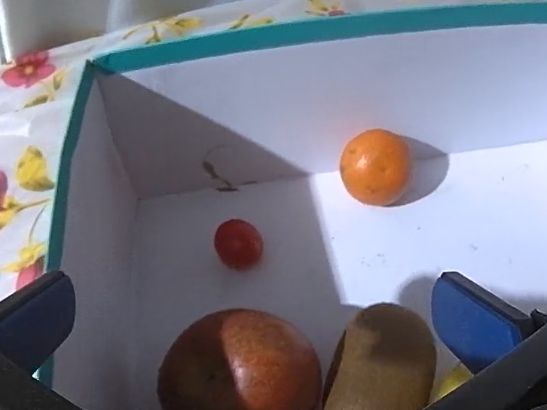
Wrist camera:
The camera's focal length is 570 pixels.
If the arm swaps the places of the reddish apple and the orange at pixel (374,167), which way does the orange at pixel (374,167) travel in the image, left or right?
Left.
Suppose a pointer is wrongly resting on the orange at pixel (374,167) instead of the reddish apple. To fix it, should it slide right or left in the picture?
Left.
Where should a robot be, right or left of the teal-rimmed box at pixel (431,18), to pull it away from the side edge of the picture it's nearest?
Left.
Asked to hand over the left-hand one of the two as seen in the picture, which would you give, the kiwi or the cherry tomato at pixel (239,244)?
The cherry tomato.
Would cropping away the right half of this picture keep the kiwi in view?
No.
